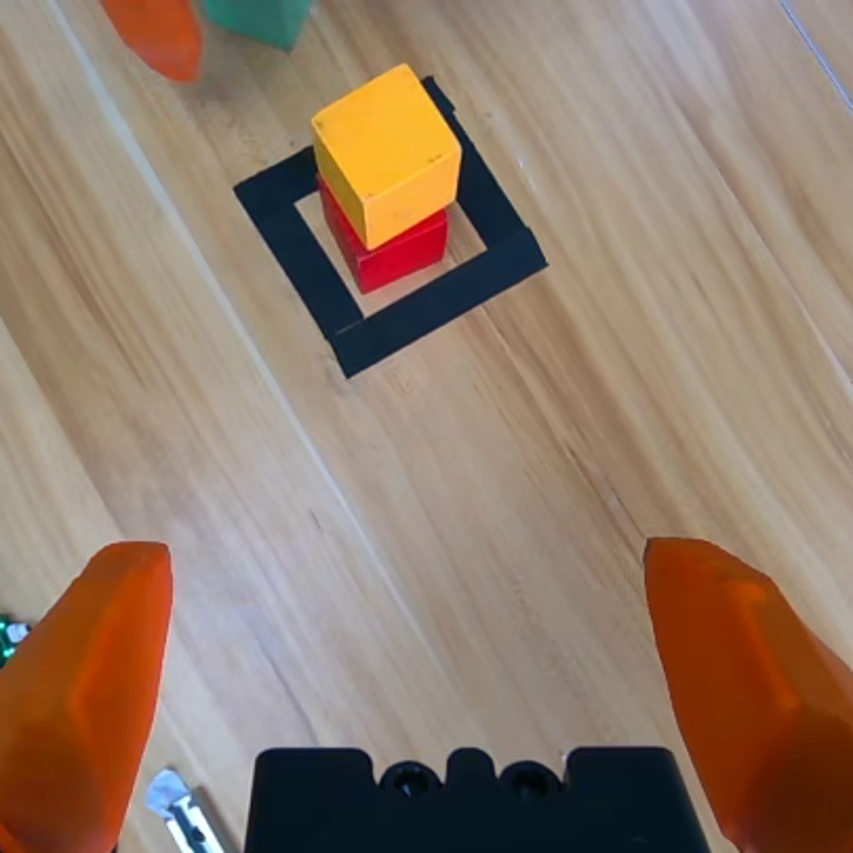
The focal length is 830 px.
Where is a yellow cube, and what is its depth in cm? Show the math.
Pixel: (388, 152)
Edge pixels: (350, 95), (427, 218)
Span in pixels = sqrt((427 - 350)^2 + (218 - 95)^2) = 145 px
Actual span: about 5.1 cm
Distance = focal length * actual span / span in pixels = 830 * 5.1 / 145 = 29.2 cm
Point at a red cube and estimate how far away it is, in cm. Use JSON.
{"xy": [422, 247], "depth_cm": 34.1}
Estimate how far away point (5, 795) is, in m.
0.09
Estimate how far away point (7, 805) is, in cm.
9.0
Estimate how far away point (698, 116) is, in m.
0.37
